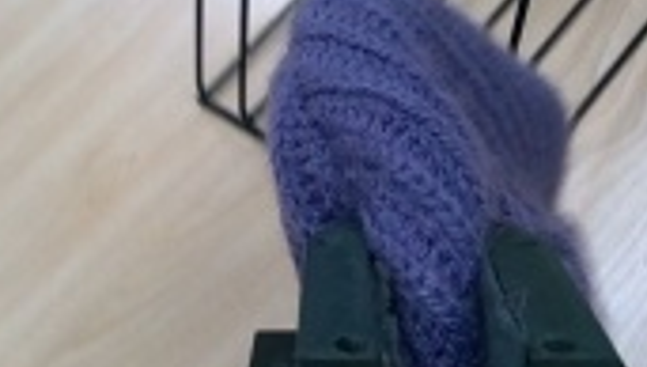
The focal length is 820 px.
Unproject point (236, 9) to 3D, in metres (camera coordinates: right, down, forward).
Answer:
(-0.045, -0.090, 0.433)

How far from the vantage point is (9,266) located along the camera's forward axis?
1.229ft

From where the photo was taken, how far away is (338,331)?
0.080m

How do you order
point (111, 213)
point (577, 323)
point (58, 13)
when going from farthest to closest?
point (58, 13), point (111, 213), point (577, 323)

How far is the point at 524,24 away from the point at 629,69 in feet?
0.176

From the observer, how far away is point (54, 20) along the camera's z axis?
46.1 cm

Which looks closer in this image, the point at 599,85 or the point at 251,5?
the point at 599,85

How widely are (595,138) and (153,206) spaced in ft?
0.644

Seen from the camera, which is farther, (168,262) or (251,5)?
(251,5)

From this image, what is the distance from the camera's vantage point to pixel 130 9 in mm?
453

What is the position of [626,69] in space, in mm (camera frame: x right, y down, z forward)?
(132, -49, 358)

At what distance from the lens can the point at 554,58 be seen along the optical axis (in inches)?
14.57

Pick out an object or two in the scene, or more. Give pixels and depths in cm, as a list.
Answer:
- wool [425,168]: 10.4 cm

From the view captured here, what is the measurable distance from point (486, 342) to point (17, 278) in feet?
1.053

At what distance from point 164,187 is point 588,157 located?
18.8 cm

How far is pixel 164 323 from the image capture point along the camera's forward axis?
13.40 inches

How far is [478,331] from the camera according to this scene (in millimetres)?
93

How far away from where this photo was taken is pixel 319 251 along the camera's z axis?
9.7 cm
